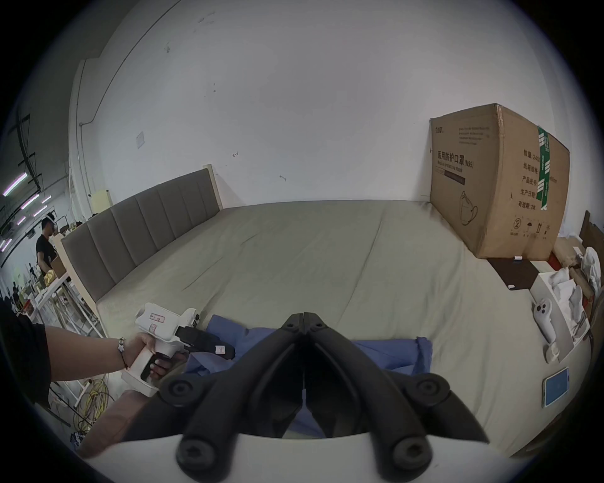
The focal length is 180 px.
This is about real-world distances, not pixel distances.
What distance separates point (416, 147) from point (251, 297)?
1083mm

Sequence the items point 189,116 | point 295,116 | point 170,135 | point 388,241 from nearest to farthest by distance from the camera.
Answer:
1. point 388,241
2. point 295,116
3. point 189,116
4. point 170,135

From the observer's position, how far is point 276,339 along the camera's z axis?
0.079 metres

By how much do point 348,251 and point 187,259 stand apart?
2.145 ft

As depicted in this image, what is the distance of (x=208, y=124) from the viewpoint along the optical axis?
40.88 inches

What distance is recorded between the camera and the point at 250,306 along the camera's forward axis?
40.7 centimetres

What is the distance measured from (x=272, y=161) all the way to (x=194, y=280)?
0.876m

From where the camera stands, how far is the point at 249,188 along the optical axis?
4.016 ft

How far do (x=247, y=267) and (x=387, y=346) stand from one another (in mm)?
454

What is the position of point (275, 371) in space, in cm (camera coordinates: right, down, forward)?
(-1.1, 5.3, 6.1)

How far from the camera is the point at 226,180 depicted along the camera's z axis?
1243mm

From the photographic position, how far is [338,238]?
63.9 centimetres

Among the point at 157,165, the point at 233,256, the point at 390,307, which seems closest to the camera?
the point at 390,307

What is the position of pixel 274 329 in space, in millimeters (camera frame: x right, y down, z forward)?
(-57, 180, 338)

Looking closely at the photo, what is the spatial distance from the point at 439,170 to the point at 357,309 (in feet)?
2.810

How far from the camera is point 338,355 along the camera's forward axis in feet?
0.216

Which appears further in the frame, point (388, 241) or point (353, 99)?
point (353, 99)

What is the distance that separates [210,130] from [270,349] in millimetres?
1490

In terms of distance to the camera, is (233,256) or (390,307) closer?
(390,307)

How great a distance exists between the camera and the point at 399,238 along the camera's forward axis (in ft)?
1.901

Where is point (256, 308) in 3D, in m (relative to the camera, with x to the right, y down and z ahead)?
(-0.108, 0.160, 0.398)

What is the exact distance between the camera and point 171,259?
2.291 ft

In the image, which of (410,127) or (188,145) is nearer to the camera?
(410,127)
